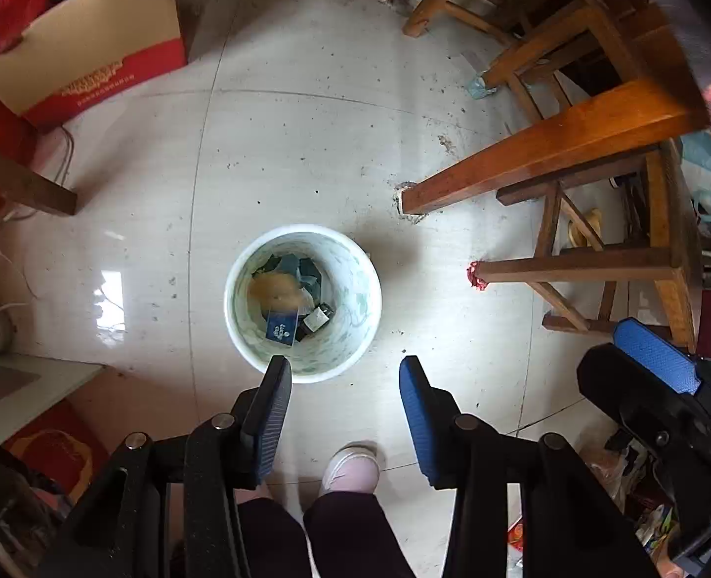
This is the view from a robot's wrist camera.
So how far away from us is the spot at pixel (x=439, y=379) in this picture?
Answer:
23.7 in
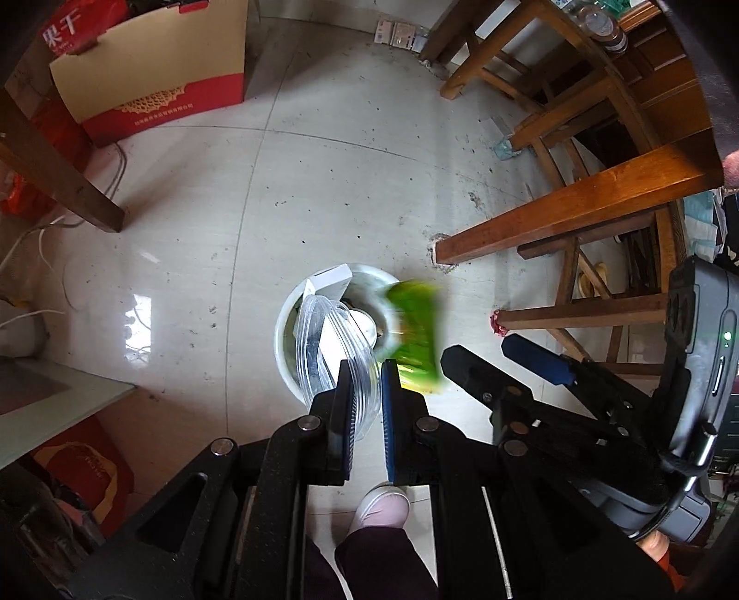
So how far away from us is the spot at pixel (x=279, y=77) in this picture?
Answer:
19.6 in
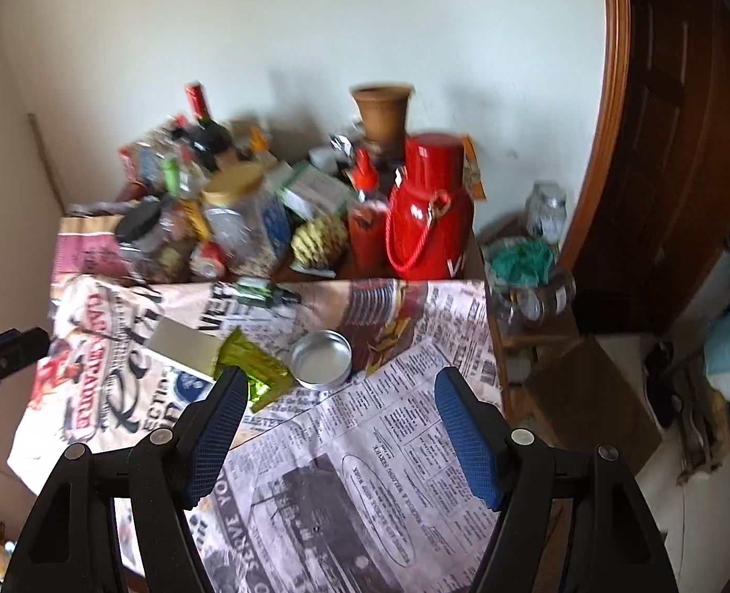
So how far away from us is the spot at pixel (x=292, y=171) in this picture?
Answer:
20.2 in
